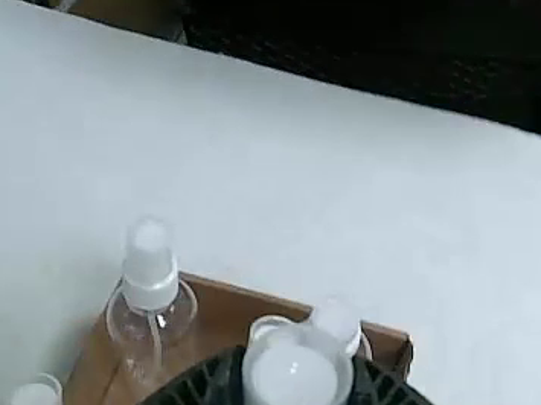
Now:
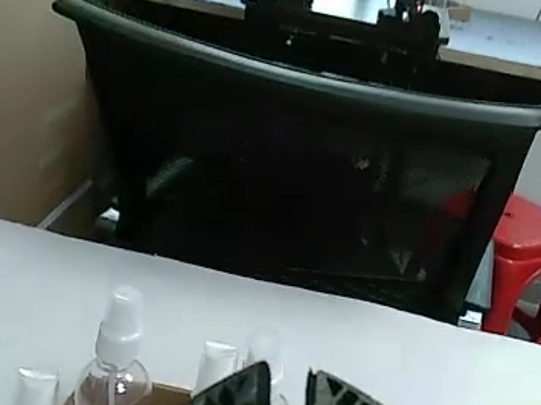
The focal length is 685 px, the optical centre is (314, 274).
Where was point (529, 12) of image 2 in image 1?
out of view
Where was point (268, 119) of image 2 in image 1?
out of view
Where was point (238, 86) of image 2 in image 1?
out of view
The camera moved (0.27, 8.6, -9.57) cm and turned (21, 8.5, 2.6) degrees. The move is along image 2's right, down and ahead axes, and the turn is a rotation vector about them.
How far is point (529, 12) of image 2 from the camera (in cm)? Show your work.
Match in image 1: out of view, so can't triangulate
Depth by eye ≈ 206.5 cm
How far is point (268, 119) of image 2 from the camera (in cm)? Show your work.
Match in image 1: out of view, so can't triangulate
Depth by eye ≈ 71.7 cm
